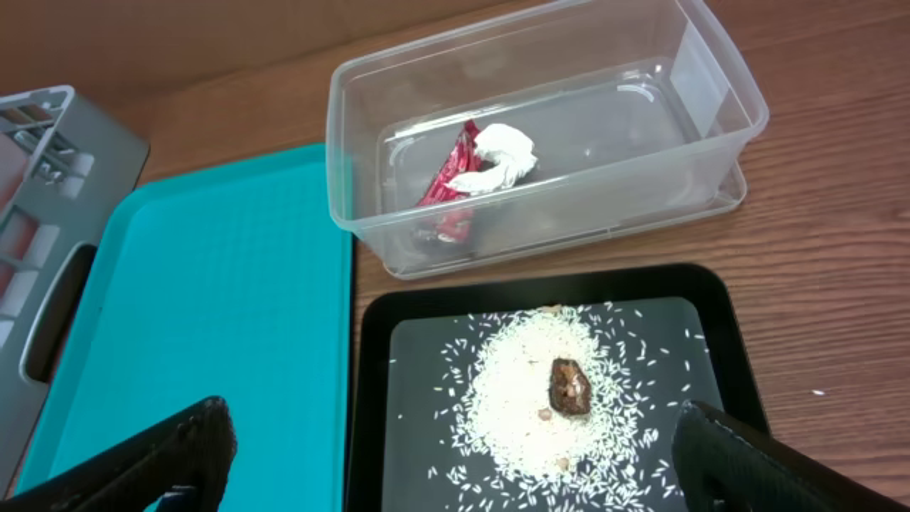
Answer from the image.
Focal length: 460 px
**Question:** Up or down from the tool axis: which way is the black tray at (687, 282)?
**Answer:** down

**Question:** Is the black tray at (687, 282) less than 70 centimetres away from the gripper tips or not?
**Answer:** yes

